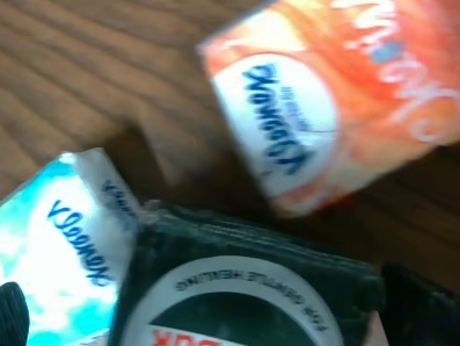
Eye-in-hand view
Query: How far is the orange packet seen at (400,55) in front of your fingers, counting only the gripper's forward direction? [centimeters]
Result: 1.6 cm
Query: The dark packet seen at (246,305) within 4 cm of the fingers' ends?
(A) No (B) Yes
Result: (B) Yes
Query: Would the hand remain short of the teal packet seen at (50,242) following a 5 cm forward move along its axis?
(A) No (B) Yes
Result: (A) No
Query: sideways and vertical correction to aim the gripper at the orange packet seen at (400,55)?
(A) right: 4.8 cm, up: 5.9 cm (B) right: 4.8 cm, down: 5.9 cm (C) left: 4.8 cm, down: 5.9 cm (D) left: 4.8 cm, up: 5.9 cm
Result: (A) right: 4.8 cm, up: 5.9 cm
